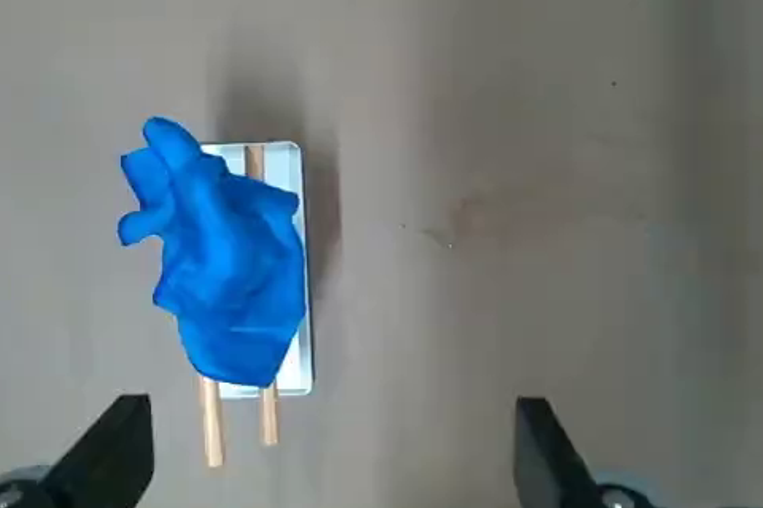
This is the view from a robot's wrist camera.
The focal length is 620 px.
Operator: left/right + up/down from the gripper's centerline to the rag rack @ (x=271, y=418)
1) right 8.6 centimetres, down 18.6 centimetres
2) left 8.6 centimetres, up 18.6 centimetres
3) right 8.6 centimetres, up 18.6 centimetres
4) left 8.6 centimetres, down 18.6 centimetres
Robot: 4
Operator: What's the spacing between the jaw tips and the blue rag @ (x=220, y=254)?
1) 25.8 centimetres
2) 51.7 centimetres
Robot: 1
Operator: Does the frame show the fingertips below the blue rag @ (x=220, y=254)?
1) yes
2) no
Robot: 1
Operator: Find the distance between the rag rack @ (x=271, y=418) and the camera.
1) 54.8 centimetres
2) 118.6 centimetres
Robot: 1
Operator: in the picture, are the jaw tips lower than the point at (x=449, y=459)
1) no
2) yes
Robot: 1
